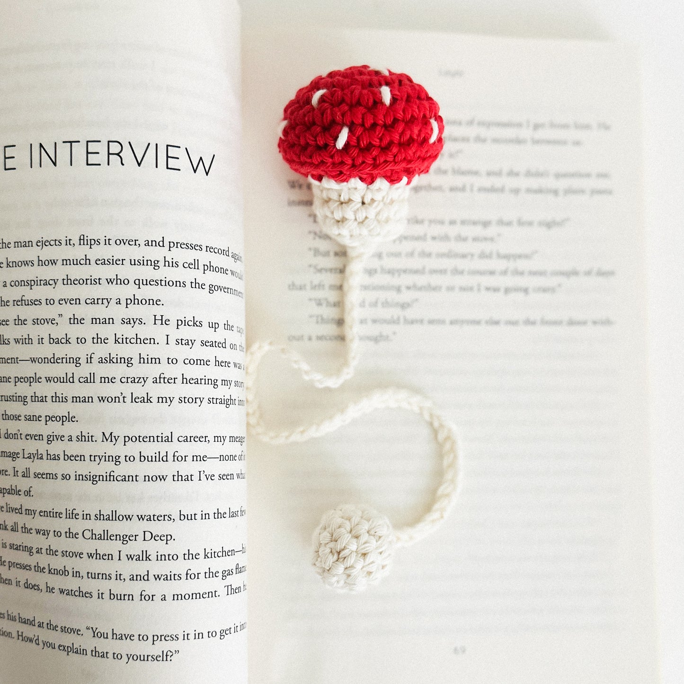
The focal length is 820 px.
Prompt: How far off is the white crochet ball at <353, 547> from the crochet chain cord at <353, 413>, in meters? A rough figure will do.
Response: 0.04 meters.

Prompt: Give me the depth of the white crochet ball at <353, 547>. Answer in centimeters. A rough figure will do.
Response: 23 centimeters.

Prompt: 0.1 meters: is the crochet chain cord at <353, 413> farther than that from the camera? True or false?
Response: True.

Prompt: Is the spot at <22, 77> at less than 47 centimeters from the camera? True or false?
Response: True.

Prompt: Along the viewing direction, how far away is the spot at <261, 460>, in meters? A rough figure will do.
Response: 0.25 meters.

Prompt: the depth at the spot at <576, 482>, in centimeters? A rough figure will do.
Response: 25 centimeters.

